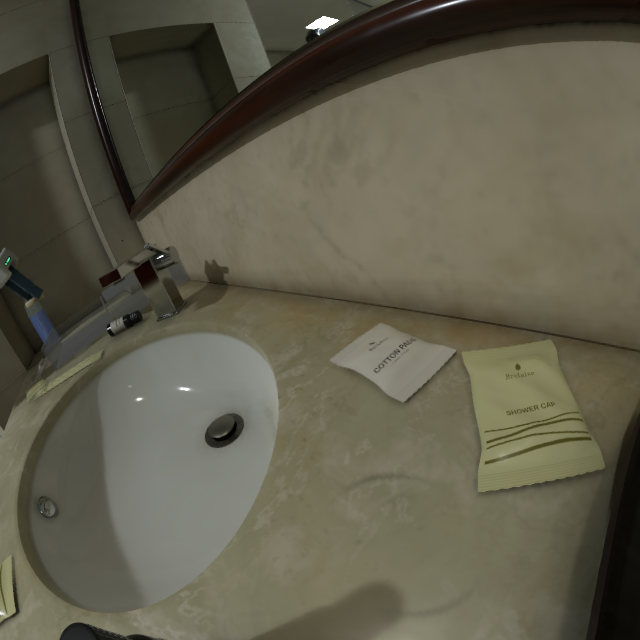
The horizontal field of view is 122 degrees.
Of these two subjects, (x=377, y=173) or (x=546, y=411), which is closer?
(x=546, y=411)

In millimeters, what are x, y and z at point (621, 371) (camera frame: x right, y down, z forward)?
(203, 35, 128)

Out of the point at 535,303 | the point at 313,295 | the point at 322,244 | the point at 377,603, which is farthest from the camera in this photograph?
the point at 313,295

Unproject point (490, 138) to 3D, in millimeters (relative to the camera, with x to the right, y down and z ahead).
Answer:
(108, -115, 146)

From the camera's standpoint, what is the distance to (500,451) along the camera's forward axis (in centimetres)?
12.6

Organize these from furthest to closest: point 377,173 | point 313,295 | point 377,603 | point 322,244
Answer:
point 313,295 → point 322,244 → point 377,173 → point 377,603

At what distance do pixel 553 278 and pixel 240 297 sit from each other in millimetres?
413

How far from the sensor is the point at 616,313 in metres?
0.136

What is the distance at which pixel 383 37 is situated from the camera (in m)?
0.127

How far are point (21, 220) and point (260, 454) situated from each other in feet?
3.812

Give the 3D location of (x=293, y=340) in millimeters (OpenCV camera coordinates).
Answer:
(-26, 20, 299)

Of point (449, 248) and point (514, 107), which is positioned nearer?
point (514, 107)

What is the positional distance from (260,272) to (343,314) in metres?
0.177

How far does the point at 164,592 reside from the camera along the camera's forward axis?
158mm

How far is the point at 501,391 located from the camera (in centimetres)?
15.7

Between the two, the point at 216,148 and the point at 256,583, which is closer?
the point at 256,583

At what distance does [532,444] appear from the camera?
11.9 cm

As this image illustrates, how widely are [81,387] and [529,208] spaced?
64.4 centimetres

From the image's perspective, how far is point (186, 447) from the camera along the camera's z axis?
0.385m

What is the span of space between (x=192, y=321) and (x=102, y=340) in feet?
0.986

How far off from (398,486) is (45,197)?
1.293 metres

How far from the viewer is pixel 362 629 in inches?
3.05

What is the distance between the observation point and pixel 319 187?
269 millimetres
